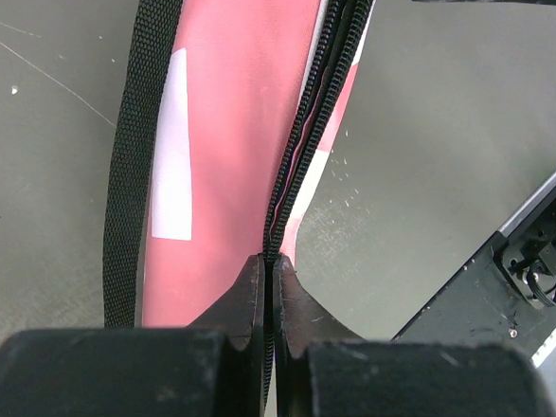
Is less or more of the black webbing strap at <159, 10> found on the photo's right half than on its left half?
less
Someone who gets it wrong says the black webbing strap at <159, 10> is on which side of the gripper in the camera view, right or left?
right
